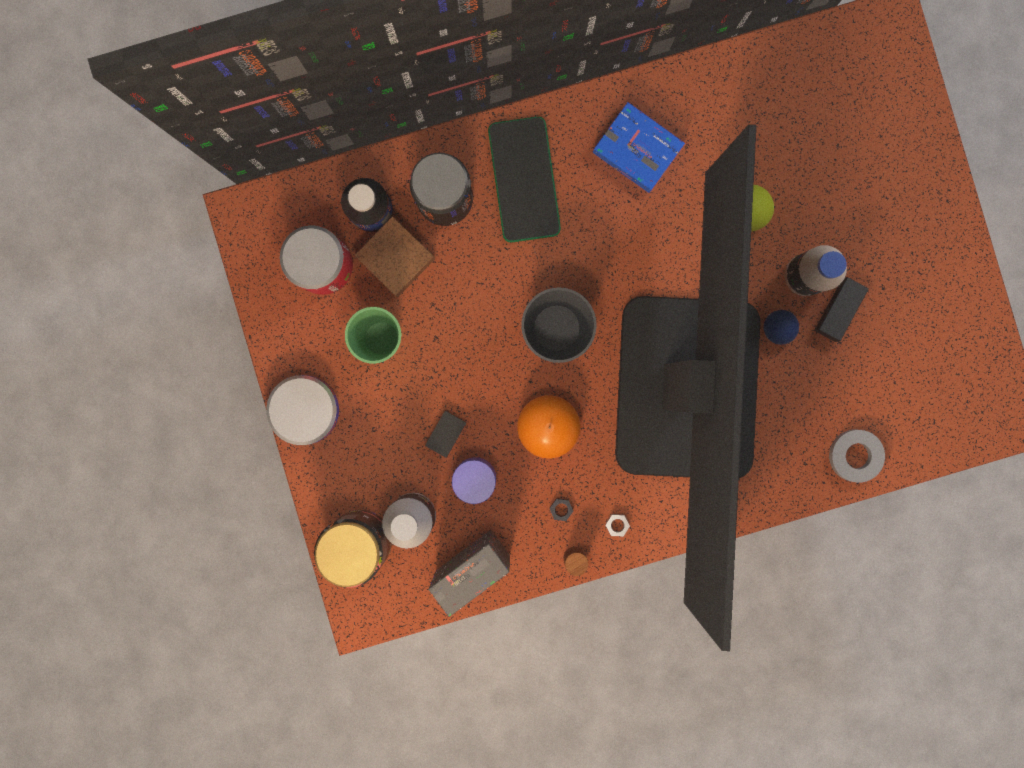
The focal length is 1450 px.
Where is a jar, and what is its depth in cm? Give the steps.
Location: (441, 189)
Edge pixels: (415, 202), (468, 176)
Size in pixels = √((468 − 415)² + (202 − 176)²) = 59 px
Actual size ≈ 6.7 cm
Depth = focal length × actual size ÷ size in pixels = 1450 × 6.7 ÷ 59 = 164.7 cm
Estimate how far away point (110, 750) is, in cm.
256.2
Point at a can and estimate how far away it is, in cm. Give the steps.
Location: (302, 410)
Edge pixels: (266, 410), (338, 410)
Size in pixels = 338 − 266 = 72 px
Actual size ≈ 8.7 cm
Depth = focal length × actual size ÷ size in pixels = 1450 × 8.7 ÷ 72 = 175.2 cm
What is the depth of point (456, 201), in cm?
164.6
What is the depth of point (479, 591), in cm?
162.5
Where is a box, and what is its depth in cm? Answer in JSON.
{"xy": [470, 573], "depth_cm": 162.5}
